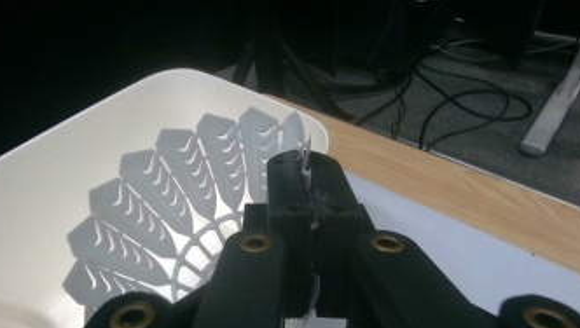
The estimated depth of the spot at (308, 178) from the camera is 9.6 cm.
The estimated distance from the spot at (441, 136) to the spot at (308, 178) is 140.2 cm.
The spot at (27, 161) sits 26.2 cm from the camera.
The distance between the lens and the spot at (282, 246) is 7.1 cm.
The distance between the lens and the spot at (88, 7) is 98.3 cm.
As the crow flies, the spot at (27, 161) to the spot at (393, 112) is 140.8 cm.
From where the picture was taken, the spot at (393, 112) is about 152.2 cm away.
